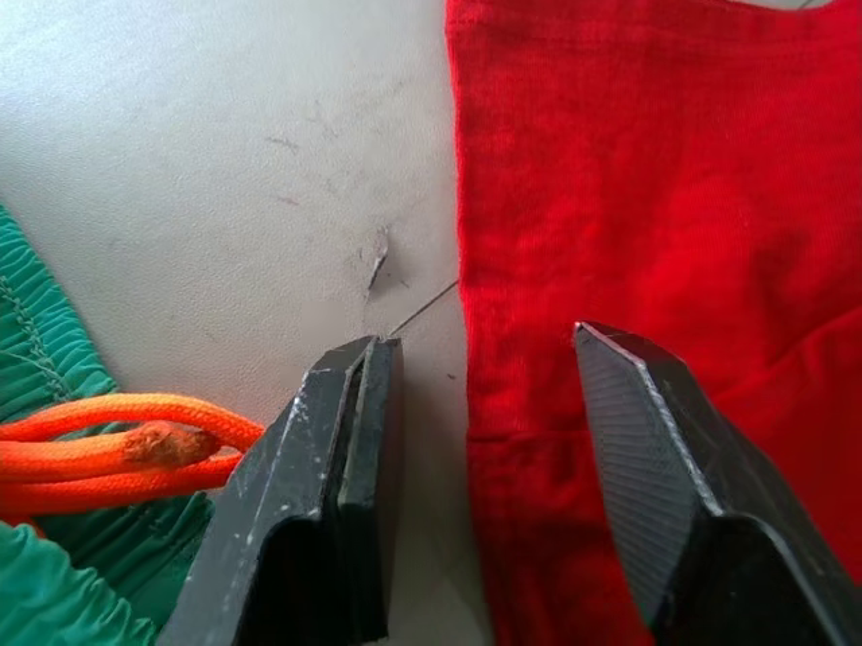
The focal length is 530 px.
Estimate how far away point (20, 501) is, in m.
0.076
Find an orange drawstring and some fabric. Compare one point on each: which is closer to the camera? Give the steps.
Orange drawstring: pixel (144, 463), depth ≈ 7.4 cm
Fabric: pixel (660, 151), depth ≈ 11.9 cm
Comparison: 7.4 < 11.9
Answer: orange drawstring
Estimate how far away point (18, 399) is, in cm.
9.0
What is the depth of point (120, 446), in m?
0.074
